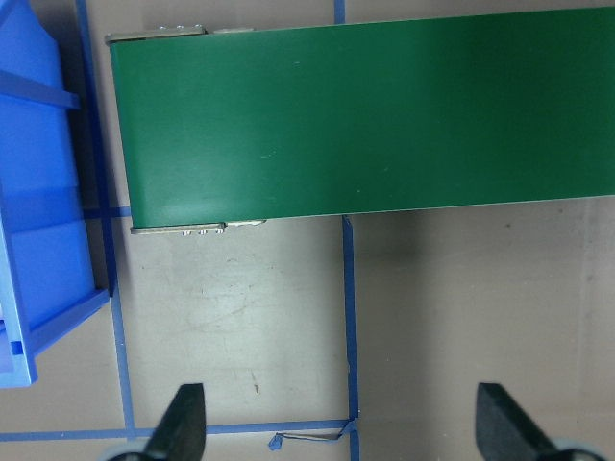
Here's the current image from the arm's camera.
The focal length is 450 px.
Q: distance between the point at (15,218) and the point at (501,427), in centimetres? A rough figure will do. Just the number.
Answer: 35
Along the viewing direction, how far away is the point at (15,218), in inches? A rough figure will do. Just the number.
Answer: 13
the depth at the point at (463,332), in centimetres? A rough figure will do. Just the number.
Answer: 46
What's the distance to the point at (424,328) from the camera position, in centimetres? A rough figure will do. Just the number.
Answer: 46
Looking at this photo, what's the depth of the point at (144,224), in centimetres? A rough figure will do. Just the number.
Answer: 38
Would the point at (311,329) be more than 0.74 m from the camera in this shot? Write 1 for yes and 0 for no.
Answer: 0
